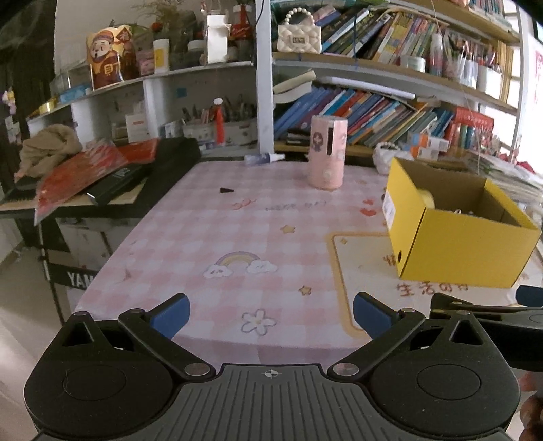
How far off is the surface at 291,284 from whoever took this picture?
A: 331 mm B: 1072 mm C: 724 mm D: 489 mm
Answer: A
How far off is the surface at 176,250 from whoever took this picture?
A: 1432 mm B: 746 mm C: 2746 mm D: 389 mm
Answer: D
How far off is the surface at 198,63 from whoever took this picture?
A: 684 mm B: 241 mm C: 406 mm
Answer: A
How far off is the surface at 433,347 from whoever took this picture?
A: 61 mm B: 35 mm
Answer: A
